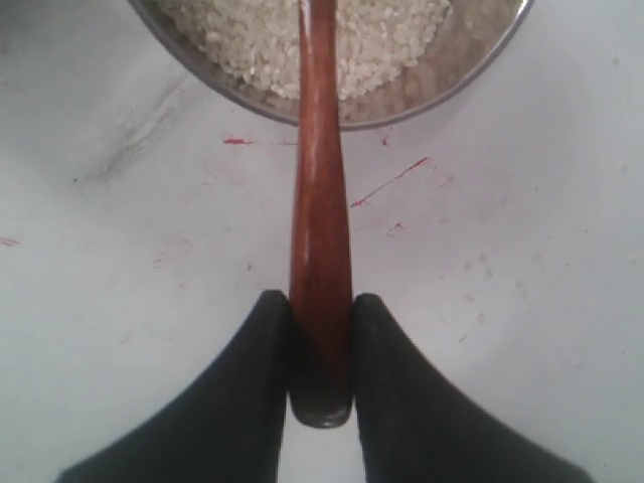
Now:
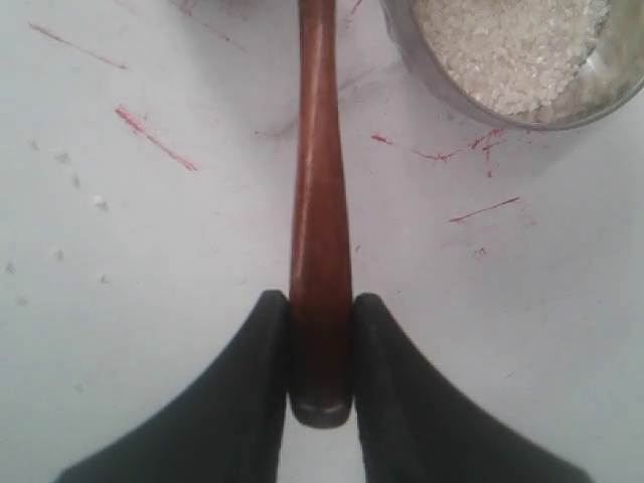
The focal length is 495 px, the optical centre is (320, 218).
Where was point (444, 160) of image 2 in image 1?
hidden
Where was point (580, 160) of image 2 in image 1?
[494, 89]
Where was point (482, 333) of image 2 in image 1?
[419, 311]
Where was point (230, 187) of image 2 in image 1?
[68, 252]
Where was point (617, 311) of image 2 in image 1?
[571, 241]
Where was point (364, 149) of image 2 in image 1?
[220, 159]
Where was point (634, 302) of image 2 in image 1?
[590, 226]
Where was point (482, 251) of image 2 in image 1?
[397, 227]
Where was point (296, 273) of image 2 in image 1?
moved
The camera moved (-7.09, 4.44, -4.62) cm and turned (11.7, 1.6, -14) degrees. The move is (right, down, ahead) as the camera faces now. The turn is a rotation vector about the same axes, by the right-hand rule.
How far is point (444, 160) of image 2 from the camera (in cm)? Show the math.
Match in image 1: hidden, so can't triangulate
Depth by eye ~ 27.8 cm
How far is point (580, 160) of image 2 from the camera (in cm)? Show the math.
Match in image 1: (494, 89)
Lens distortion: small
With the camera's turn undone = (494, 89) rotated by (-11.7, -1.6, 14) degrees = (488, 235)
Shift in x = 488 - 580 = -92 px
Pixels from centre = 488 - 320 = 168 px
Depth = (focal length * move right - pixels from centre * move ahead) / shift = (495 * (-7.09) - 168 * (-4.62)) / (-92) = (-3509.55 - (-776.16)) / (-92) = -2733.39 / (-92) = 29.7 cm
